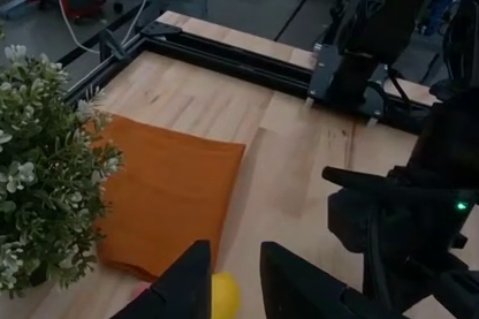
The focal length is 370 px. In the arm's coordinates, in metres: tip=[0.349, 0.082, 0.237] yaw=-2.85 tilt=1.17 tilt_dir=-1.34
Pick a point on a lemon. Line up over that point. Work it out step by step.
Lemon: at (223, 301)
Where the gripper would land: below the picture
Error right in the picture ≈ 0.037 m
Error up in the picture ≈ 0.111 m
Picture right, in the arm's axes = (cos(yaw), sin(yaw)) = (cos(-2.85), sin(-2.85)) = (-0.958, -0.287)
Picture up, in the arm's axes = (-sin(yaw), cos(yaw)) = (0.287, -0.958)
Move = error right * picture right + error up * picture up = 0.037 * (-0.958, -0.287) + 0.111 * (0.287, -0.958) = (-0.004, -0.117) m
Target = tip + move = (0.349, 0.082) + (-0.004, -0.117) = (0.345, -0.035) m
Length of the move = sqrt((-0.004)^2 + (-0.117)^2) = 0.117 m
Lined up already (within 0.02 m)? 0.117 >= 0.02, so no
